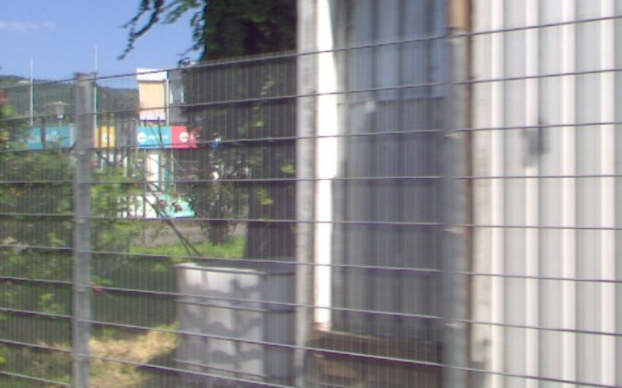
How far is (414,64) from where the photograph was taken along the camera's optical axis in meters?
4.26

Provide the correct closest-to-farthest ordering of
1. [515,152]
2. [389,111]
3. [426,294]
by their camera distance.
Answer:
[515,152]
[426,294]
[389,111]

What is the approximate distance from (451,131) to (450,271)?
2.43 ft

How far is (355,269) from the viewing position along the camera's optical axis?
377 centimetres

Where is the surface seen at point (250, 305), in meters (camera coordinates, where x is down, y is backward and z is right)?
(0.62, -4.66, -0.34)

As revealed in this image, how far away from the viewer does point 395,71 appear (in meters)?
4.42

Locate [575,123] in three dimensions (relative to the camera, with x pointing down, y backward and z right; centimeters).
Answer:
(-31, -356, 122)

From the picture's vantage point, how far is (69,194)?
5743mm

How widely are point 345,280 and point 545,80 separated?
5.18 feet

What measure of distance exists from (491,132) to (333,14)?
1253 millimetres

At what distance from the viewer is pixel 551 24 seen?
3709mm

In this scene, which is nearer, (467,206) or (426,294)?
(467,206)

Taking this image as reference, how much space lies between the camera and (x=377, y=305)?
14.6 ft

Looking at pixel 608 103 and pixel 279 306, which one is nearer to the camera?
pixel 608 103

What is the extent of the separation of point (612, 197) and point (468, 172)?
65 cm

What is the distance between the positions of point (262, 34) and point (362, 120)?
326 cm

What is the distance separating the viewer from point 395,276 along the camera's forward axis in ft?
14.3

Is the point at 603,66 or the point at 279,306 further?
the point at 279,306

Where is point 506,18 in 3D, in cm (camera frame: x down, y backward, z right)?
(-85, -391, 99)

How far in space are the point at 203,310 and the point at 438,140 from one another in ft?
6.32

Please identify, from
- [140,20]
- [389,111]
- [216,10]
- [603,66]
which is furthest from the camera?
[140,20]

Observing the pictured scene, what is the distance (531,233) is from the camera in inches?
146

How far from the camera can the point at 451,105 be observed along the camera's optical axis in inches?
136
